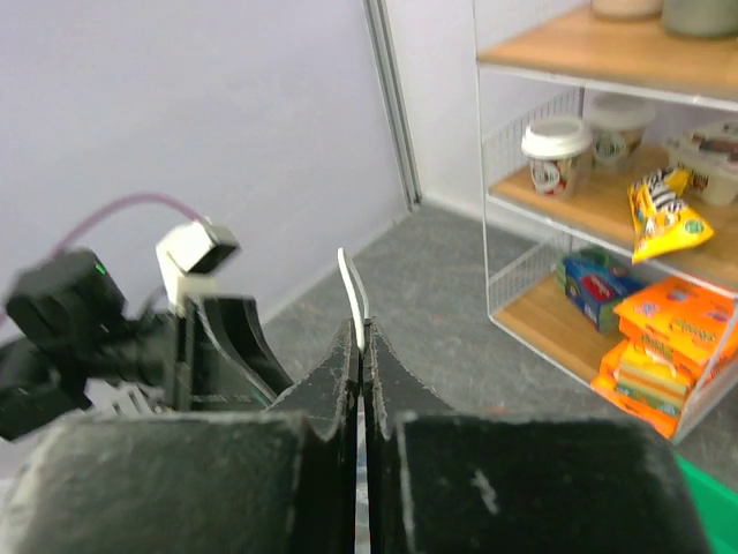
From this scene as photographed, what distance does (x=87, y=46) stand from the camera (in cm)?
58.8

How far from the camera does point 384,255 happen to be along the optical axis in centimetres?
93.7

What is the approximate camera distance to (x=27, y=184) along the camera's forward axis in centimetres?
60.0

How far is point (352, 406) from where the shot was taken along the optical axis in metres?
0.084

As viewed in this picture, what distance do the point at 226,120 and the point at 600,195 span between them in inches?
22.77

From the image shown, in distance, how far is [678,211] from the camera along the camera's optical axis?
1.339 feet

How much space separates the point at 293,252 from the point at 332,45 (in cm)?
40.3

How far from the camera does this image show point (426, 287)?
2.741ft

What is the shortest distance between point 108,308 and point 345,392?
1.095 feet

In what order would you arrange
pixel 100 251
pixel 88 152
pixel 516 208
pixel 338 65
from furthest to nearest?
pixel 338 65, pixel 100 251, pixel 88 152, pixel 516 208

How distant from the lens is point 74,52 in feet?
1.907

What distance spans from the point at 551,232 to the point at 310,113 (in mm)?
502

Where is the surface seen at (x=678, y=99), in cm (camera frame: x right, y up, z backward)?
(23.5, 13.4, -33.7)

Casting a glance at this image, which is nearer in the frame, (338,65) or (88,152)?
(88,152)

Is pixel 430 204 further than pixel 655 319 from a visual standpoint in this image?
Yes

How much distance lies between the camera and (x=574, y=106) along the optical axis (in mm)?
636

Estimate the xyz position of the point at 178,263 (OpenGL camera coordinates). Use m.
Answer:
(-0.142, 0.011, -0.339)

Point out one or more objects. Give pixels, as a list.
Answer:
- white cable (352,286)
